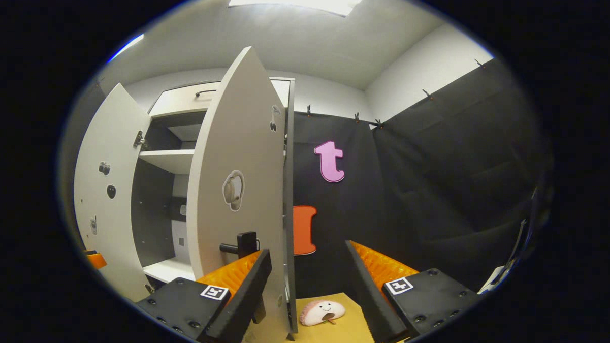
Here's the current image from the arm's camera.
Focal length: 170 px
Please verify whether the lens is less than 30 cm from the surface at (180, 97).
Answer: No.
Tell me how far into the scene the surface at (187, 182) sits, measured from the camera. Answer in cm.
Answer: The z-distance from the camera to the surface at (187, 182) is 64.6 cm.
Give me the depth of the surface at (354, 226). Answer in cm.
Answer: In this image, the depth of the surface at (354, 226) is roughly 91.6 cm.
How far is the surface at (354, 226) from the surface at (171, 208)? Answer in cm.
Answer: Going straight from the surface at (354, 226) to the surface at (171, 208) covers 104.2 cm.
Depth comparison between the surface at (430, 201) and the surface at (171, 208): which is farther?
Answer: In this photo, of the surface at (430, 201) and the surface at (171, 208), the more distant one is the surface at (430, 201).
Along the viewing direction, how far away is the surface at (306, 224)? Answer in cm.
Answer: Looking through the camera, the surface at (306, 224) is about 88.1 cm away.
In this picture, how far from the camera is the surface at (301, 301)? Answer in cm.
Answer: The camera sees the surface at (301, 301) at a depth of 78.3 cm.
